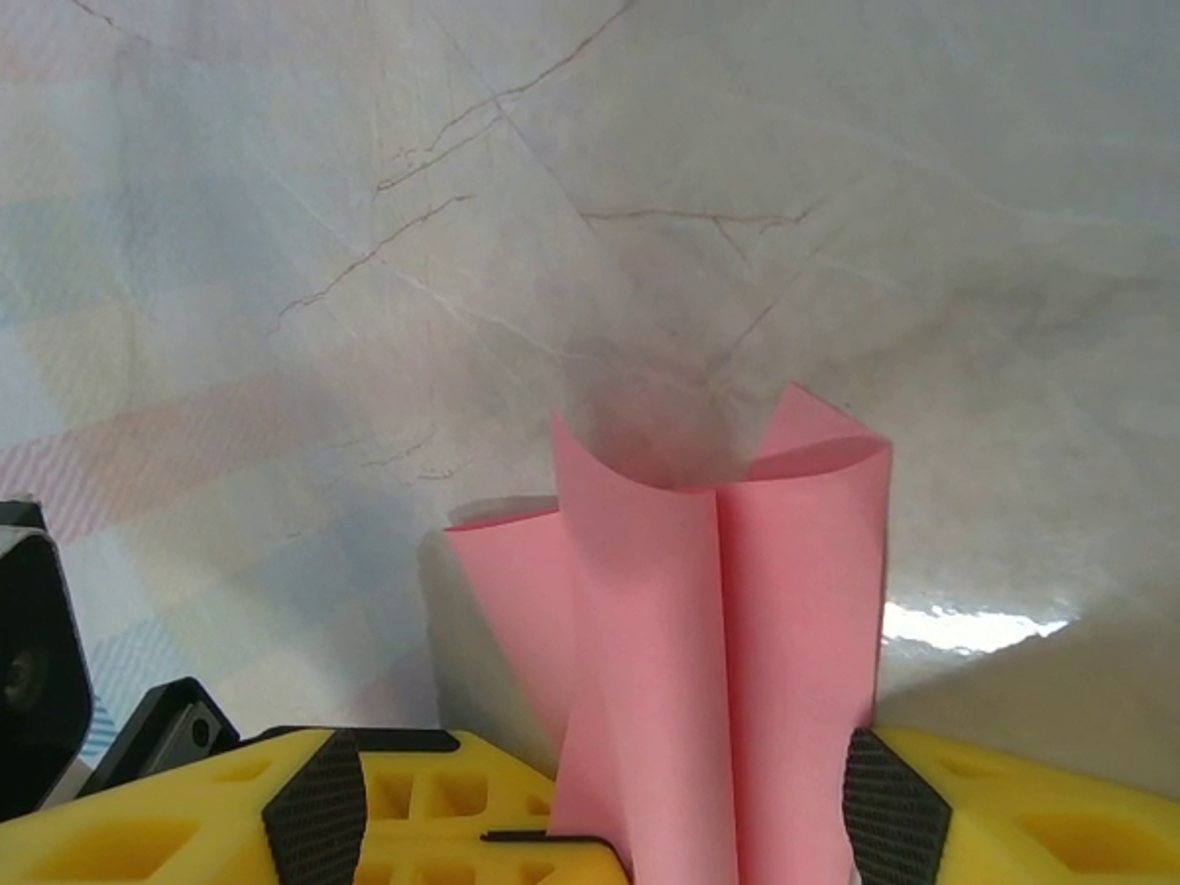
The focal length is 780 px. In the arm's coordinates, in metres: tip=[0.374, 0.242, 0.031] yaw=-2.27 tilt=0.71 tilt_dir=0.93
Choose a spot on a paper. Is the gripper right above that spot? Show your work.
Paper: at (687, 634)
Going straight down, the gripper lands at: (656, 716)
Gap right in the image ≈ 0.002 m
Gap up in the image ≈ 0.013 m
Image right, in the arm's axes = (cos(yaw), sin(yaw)) = (cos(-2.27), sin(-2.27)) = (-0.644, -0.765)
Image up, in the arm's axes = (-sin(yaw), cos(yaw)) = (0.765, -0.644)
Move = gap right × image right + gap up × image up = 0.002 × (-0.644, -0.765) + 0.013 × (0.765, -0.644) = (0.009, -0.010) m
Target = tip + move = (0.374, 0.242) + (0.009, -0.010) = (0.383, 0.232) m
Length of the move = √(0.009² + (-0.010)²) = 0.013 m
Lined up (within 0.02 m)? 0.013 < 0.02, so yes
